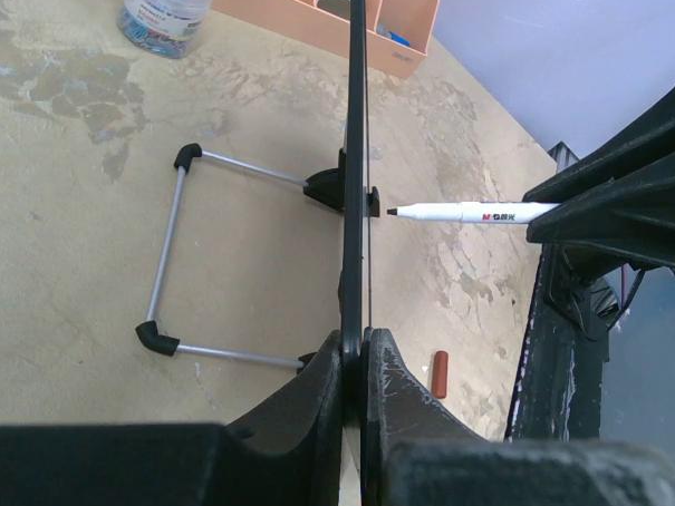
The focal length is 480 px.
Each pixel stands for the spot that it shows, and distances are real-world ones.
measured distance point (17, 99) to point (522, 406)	18 inches
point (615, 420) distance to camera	19 inches
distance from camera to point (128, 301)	12 inches
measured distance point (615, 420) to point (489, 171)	13 inches
